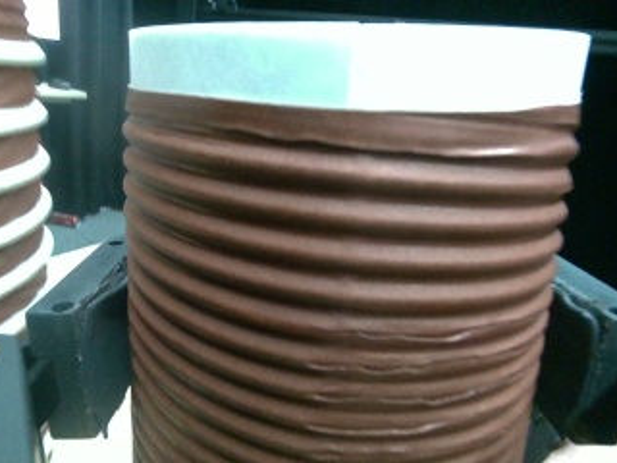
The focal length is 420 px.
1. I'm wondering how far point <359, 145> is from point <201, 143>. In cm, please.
1.8
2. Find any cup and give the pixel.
<348, 240>
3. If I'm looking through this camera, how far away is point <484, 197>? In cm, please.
5.0
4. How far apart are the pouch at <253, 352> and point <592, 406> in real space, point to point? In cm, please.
Not found
